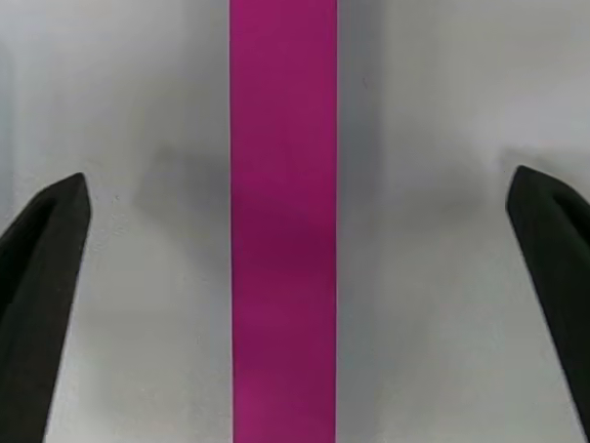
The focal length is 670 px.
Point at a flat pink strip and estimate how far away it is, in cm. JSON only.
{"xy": [283, 203], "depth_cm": 12.3}
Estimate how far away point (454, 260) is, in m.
0.133
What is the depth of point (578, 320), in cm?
10.0
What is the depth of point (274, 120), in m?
0.122
